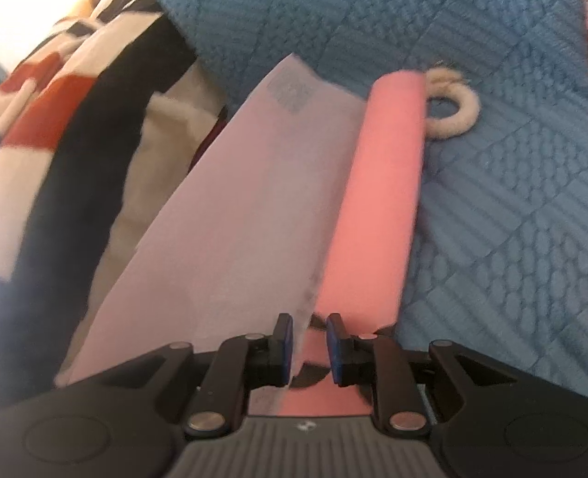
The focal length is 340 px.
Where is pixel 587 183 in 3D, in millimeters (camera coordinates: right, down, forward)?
(160, -33, 138)

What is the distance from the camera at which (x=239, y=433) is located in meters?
0.054

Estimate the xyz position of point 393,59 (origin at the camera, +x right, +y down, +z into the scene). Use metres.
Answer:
(0.076, -0.141, 0.237)

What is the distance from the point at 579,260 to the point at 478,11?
0.173 metres

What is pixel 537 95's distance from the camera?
179 millimetres

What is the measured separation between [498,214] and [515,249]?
2.3 cm

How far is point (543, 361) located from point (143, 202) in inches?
12.27

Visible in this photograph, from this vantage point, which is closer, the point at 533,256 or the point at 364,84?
the point at 533,256

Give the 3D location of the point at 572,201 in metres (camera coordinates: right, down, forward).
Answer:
(0.146, -0.021, 0.139)

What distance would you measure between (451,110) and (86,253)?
0.301 meters

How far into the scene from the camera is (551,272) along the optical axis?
130 mm

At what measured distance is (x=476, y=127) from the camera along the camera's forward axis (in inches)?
7.58

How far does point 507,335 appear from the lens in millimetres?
128

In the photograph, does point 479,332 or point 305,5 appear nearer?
point 479,332

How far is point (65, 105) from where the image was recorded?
24.4 centimetres

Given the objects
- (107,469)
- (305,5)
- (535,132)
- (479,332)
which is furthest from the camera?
(305,5)

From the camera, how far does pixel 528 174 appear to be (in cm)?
15.9

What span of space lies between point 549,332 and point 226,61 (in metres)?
0.324

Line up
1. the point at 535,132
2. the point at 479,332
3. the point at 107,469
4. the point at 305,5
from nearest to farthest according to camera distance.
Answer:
1. the point at 107,469
2. the point at 479,332
3. the point at 535,132
4. the point at 305,5

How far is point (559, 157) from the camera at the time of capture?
15.3 cm

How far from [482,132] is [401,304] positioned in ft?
0.405

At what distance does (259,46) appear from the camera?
27.1 centimetres
